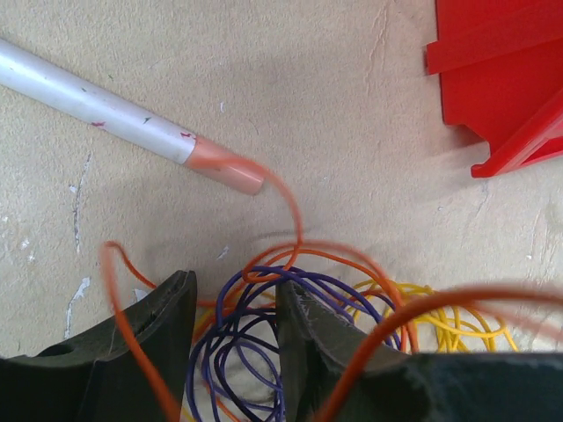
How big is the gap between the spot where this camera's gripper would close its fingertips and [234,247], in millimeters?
15

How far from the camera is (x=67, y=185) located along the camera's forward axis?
5.07 inches

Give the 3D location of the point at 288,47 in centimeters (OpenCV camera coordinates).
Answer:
(0.2, -6.8, 15.9)

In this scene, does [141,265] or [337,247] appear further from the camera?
[337,247]

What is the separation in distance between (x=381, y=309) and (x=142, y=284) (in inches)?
4.52

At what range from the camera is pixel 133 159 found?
137mm

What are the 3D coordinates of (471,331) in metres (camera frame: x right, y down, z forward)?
(0.106, 0.067, 0.217)

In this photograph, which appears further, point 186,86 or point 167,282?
point 186,86

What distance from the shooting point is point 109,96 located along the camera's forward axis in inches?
4.85

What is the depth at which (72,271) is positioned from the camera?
0.132m

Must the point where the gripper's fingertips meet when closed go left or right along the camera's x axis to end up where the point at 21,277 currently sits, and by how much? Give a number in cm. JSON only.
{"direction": "left", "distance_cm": 7.3}

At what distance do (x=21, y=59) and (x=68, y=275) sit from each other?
74 millimetres

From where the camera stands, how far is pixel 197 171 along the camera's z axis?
144 millimetres

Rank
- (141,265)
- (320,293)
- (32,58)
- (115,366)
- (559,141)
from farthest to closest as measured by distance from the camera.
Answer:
(559,141), (320,293), (141,265), (32,58), (115,366)

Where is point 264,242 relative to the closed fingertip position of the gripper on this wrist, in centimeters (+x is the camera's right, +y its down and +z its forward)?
(1.1, -1.3, 1.6)

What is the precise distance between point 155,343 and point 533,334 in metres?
0.253

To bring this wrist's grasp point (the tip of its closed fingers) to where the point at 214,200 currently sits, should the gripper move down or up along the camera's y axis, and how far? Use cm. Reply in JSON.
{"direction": "up", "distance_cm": 3.0}

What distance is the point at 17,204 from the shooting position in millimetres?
123

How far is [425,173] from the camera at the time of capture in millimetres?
196

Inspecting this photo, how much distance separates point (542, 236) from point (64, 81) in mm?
265

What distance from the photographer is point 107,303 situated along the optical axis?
13.9 centimetres

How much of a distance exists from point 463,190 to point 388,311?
0.253ft

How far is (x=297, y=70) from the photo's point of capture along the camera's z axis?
161mm

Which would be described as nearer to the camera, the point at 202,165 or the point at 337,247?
the point at 202,165

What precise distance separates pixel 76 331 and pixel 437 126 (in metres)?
0.188

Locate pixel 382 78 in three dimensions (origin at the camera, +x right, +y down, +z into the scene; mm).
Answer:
(46, -61, 179)

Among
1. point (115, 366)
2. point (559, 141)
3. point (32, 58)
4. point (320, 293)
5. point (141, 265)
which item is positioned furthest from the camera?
point (559, 141)
